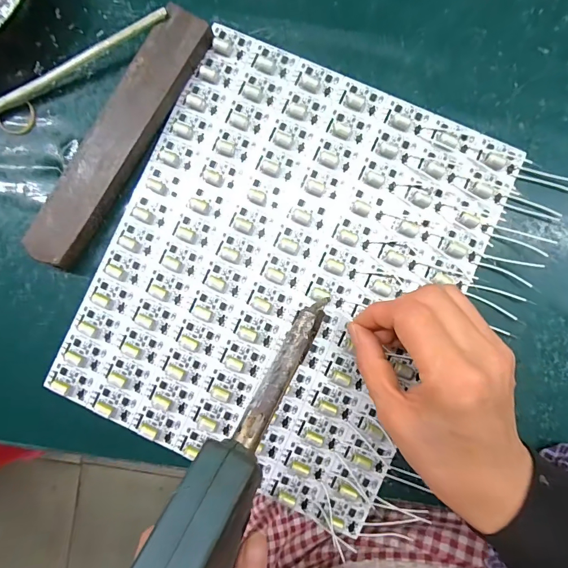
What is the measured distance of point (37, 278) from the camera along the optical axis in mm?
272

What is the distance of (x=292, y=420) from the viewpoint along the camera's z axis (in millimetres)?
257

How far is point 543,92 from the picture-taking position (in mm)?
262

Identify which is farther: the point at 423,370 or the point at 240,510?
the point at 423,370

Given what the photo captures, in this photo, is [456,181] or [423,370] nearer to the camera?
[423,370]

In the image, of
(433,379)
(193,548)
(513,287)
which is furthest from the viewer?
(513,287)

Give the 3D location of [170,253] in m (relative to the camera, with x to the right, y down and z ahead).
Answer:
(-0.081, -0.022, 0.265)

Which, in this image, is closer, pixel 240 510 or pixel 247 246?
pixel 240 510

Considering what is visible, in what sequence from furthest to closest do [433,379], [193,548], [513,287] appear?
[513,287], [433,379], [193,548]

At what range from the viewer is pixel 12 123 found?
10.88 inches

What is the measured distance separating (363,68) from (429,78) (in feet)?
0.16

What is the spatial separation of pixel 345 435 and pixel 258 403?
102 millimetres

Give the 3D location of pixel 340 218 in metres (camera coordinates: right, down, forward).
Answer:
(0.040, -0.046, 0.261)

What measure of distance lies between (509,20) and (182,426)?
36.9 centimetres

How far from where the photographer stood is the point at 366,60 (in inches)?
10.47

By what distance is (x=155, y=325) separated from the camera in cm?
26.4

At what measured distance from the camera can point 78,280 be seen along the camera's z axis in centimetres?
27.0

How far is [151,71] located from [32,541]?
1.23m

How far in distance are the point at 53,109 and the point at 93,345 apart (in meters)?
0.18

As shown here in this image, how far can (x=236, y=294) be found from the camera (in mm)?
262

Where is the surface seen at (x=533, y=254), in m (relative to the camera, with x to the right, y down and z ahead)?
(0.168, -0.020, 0.251)

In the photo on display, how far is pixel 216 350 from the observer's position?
0.26 metres

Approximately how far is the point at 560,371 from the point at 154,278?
285 mm
